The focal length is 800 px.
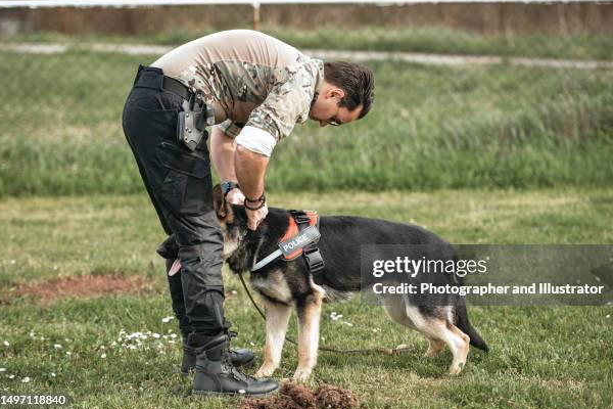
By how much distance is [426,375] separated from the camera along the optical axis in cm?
449

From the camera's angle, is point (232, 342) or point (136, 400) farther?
point (232, 342)

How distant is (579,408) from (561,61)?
8393 mm

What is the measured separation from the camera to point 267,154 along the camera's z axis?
11.9 ft

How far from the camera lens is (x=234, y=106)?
13.1 ft

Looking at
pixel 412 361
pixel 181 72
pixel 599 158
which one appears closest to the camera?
pixel 181 72

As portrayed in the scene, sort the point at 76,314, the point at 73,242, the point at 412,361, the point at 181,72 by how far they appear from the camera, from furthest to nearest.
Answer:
1. the point at 73,242
2. the point at 76,314
3. the point at 412,361
4. the point at 181,72

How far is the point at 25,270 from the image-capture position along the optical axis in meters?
6.52

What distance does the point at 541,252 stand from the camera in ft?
22.2

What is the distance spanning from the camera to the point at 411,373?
175 inches

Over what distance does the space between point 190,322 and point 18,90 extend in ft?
34.5

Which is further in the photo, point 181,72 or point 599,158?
point 599,158

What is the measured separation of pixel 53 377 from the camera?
4.40 meters

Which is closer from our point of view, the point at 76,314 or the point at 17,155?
the point at 76,314

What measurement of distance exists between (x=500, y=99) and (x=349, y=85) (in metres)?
7.63

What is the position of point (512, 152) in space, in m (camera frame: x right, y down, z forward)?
(2.46, -0.62, 9.53)

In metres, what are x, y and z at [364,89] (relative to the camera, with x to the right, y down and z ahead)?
(0.29, -0.57, 3.94)

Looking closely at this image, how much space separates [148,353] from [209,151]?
133cm

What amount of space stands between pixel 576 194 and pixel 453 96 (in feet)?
11.7

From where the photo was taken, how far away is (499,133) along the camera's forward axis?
32.3ft

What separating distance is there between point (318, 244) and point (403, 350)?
0.91 m

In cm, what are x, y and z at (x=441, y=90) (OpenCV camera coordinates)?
(218, -184, 1284)
